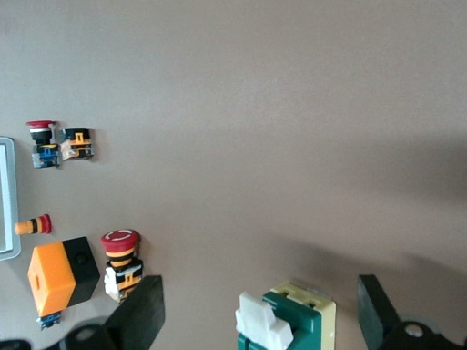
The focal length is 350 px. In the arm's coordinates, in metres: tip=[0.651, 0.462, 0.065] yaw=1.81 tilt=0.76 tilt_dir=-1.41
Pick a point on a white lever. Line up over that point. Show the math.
White lever: at (264, 323)
Spot straight below the gripper: (347, 252)
Gap right in the image ≈ -0.020 m
Gap up in the image ≈ -0.032 m
Image right, in the arm's axes = (cos(yaw), sin(yaw)) = (cos(1.81), sin(1.81)) = (-0.237, 0.972)
Image up, in the arm's axes = (-sin(yaw), cos(yaw)) = (-0.972, -0.237)
Move = gap right * image right + gap up * image up = -0.020 * (-0.237, 0.972) + (-0.032) * (-0.972, -0.237) = (0.036, -0.012) m
New position = tip + move = (0.651, 0.462) + (0.036, -0.012) = (0.687, 0.450) m
Length of the move = sqrt(0.036^2 + (-0.012)^2) = 0.038 m
Already lined up (within 0.02 m)? 0.038 >= 0.02, so no
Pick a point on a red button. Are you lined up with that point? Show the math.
Red button: at (123, 261)
Spot straight below the gripper: (347, 252)
Gap right in the image ≈ -0.278 m
Gap up in the image ≈ -0.062 m
Image right, in the arm's axes = (cos(yaw), sin(yaw)) = (cos(1.81), sin(1.81)) = (-0.237, 0.972)
Image up, in the arm's axes = (-sin(yaw), cos(yaw)) = (-0.972, -0.237)
Move = gap right * image right + gap up * image up = -0.278 * (-0.237, 0.972) + (-0.062) * (-0.972, -0.237) = (0.126, -0.256) m
New position = tip + move = (0.651, 0.462) + (0.126, -0.256) = (0.777, 0.206) m
Length of the move = sqrt(0.126^2 + (-0.256)^2) = 0.285 m
Lined up (within 0.02 m)? 0.285 >= 0.02, so no
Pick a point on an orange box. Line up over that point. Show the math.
Orange box: at (58, 274)
Spot straight below the gripper: (347, 252)
Gap right in the image ≈ -0.420 m
Gap up in the image ≈ -0.106 m
Image right, in the arm's axes = (cos(yaw), sin(yaw)) = (cos(1.81), sin(1.81)) = (-0.237, 0.972)
Image up, in the arm's axes = (-sin(yaw), cos(yaw)) = (-0.972, -0.237)
Move = gap right * image right + gap up * image up = -0.420 * (-0.237, 0.972) + (-0.106) * (-0.972, -0.237) = (0.203, -0.383) m
New position = tip + move = (0.651, 0.462) + (0.203, -0.383) = (0.854, 0.079) m
Length of the move = sqrt(0.203^2 + (-0.383)^2) = 0.433 m
Already lined up (within 0.02 m)? 0.433 >= 0.02, so no
